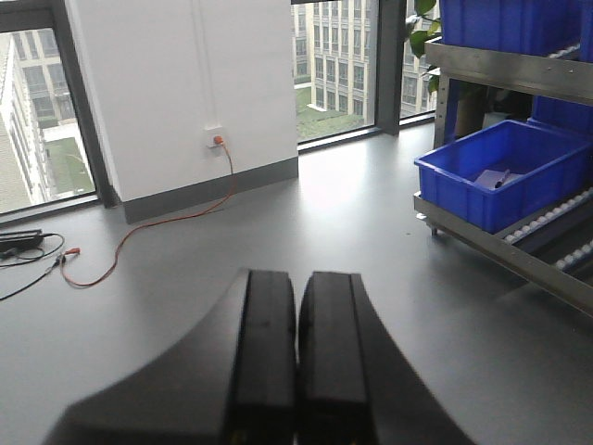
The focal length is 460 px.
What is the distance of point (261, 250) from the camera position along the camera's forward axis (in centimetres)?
184.4

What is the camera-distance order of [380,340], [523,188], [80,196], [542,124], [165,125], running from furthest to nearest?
[80,196] → [165,125] → [542,124] → [523,188] → [380,340]

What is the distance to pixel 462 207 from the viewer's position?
153.9cm

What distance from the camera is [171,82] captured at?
2017mm

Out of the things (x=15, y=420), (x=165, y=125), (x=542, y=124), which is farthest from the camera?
(x=165, y=125)

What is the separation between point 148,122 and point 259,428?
207.8cm

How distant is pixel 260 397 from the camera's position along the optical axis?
0.241ft

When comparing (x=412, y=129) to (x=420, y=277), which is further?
(x=412, y=129)

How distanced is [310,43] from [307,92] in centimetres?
26.4

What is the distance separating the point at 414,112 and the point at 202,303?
220.4 centimetres

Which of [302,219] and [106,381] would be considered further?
[302,219]

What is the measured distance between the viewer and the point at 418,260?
1713 mm

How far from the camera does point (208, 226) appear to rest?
204.8 centimetres

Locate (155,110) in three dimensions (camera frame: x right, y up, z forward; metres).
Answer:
(-0.563, 0.402, 2.023)

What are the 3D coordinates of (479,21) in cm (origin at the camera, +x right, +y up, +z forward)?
(57.3, 52.3, 133.3)

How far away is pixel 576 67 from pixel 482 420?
35.89 inches

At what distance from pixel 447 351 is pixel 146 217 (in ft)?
4.785

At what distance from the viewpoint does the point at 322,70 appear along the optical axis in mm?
2838

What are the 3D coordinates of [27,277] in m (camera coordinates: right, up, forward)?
(-0.989, -0.295, 1.784)

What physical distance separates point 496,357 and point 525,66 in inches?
31.96

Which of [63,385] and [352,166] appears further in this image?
[352,166]

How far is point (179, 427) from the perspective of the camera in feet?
0.198

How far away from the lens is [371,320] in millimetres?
95
